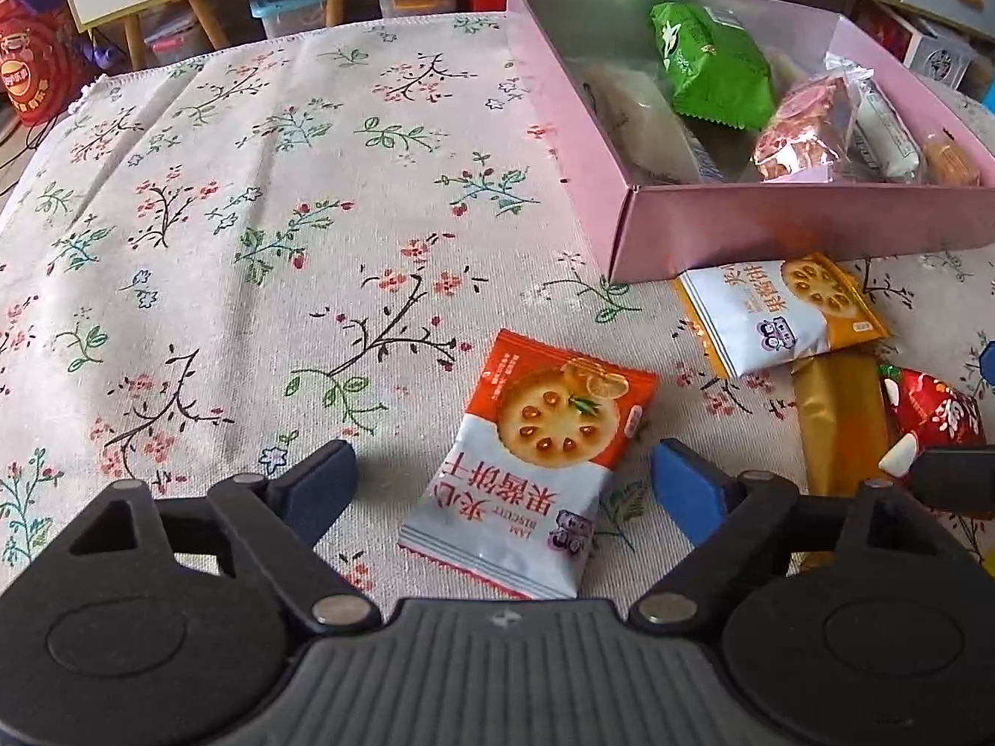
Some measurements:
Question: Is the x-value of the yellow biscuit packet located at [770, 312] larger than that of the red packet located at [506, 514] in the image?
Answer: Yes

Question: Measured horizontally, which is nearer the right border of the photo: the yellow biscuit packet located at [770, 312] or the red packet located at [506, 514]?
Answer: The yellow biscuit packet

